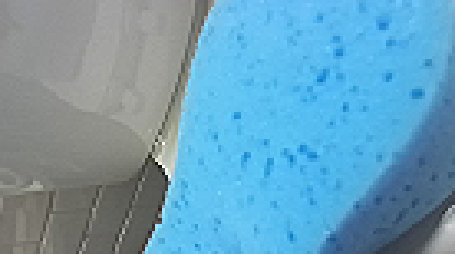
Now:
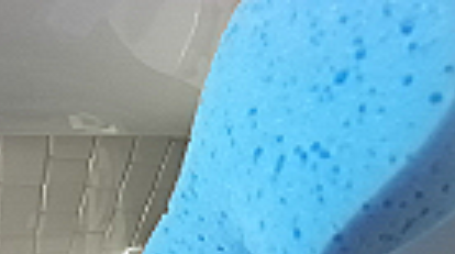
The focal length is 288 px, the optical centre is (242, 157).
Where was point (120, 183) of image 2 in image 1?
[41, 236]
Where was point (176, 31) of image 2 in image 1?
[88, 61]
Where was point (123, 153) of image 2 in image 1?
[42, 201]
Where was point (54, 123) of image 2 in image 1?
out of view
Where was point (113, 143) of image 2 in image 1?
[27, 190]
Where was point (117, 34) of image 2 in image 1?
[0, 67]
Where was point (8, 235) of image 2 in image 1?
out of view
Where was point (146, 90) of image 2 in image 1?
[53, 135]
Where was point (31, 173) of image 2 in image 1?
out of view
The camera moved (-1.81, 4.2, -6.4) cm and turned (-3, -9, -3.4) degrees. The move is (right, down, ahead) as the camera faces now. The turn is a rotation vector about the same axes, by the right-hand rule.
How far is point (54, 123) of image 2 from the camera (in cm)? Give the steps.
In image 1: out of view, so can't triangulate
Estimated depth ~ 39.5 cm
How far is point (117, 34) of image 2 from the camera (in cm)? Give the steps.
In image 1: (0, 67)
Lens distortion: small
Corrected for the turn = (0, 67) rotated by (3, 9, 3.4) degrees = (71, 49)
Disparity in x = 71 - 117 = -46 px
Pixels from centre = 71 - 242 = -171 px
Depth = (focal length * move right - pixels from centre * move ahead) / disparity = (288 * (-1.81) - (-171) * (-6.4)) / (-46) = (-521.28 - 1094.4) / (-46) = -1615.68 / (-46) = 35.1 cm
